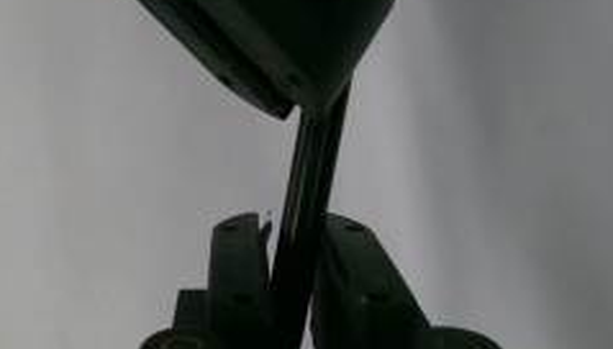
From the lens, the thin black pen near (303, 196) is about 8 cm away.
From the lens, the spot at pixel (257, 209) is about 19 cm away.
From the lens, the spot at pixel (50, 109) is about 24 cm away.
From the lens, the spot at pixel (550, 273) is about 15 cm away.
